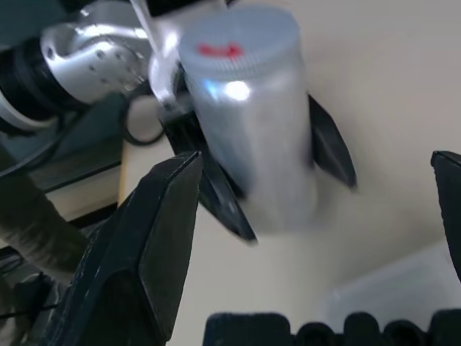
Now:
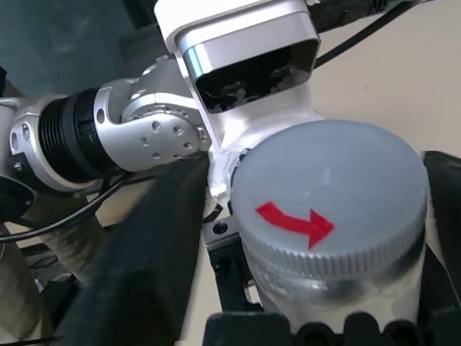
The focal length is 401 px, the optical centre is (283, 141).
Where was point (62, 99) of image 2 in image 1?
[8, 49]
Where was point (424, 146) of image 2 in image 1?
[347, 73]
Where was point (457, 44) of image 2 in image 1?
out of view
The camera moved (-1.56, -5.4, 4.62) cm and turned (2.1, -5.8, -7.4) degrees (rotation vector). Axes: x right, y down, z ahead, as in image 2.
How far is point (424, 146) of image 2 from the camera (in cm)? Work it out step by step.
In image 1: (347, 73)
Lens distortion: small
With the camera's turn undone = (347, 73) rotated by (-2.1, 5.8, 7.4) degrees = (396, 98)
Parallax in y = 98 - 146 = -48 px
Pixels from centre = 98 - 141 = -43 px
Depth = (focal length × move down - pixels from centre × move ahead) / parallax = (401 × (-5.4) - (-43) × 4.62) / (-48) = (-2165.4 - (-198.66)) / (-48) = -1966.74 / (-48) = 41.0 cm
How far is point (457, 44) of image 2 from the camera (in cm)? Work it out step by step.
In image 1: out of view, so can't triangulate
Estimated depth ≈ 58.5 cm
